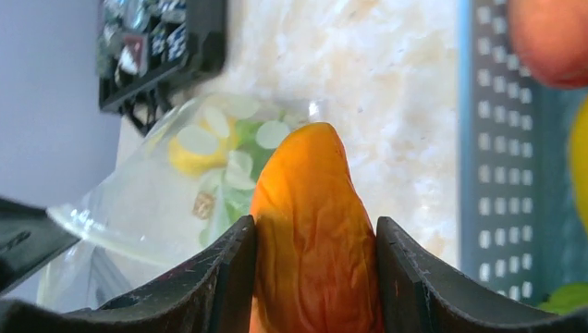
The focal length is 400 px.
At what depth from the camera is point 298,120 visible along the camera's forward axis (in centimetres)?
38.5

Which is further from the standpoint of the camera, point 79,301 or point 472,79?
point 79,301

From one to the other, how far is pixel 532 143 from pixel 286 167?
14.1 cm

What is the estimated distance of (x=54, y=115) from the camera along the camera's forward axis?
741 mm

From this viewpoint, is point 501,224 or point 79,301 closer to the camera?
point 501,224

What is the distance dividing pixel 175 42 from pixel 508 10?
0.391 meters

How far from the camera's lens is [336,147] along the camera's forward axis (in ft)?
0.512

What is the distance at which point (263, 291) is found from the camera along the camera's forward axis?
0.421ft

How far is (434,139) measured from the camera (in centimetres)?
27.3

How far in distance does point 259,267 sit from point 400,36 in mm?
233

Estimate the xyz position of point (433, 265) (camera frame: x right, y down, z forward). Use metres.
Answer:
(0.034, 0.024, 0.094)

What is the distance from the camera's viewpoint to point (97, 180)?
2.656ft

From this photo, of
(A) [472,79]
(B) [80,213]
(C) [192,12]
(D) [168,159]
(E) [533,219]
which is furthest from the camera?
(C) [192,12]

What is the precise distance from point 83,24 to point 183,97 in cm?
31.4

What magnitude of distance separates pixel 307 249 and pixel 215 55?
0.399 meters

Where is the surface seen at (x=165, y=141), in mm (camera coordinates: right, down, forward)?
(-103, -20, 334)

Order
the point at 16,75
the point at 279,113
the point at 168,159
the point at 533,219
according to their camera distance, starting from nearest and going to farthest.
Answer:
the point at 533,219 → the point at 168,159 → the point at 279,113 → the point at 16,75

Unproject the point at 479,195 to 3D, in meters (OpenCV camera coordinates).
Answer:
(0.082, 0.013, 0.169)

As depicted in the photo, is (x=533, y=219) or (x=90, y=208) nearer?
(x=533, y=219)

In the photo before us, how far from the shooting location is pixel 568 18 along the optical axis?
156 millimetres

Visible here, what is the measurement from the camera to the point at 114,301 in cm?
7.7

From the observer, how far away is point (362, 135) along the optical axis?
1.063 feet

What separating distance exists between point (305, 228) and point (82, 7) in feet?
2.518
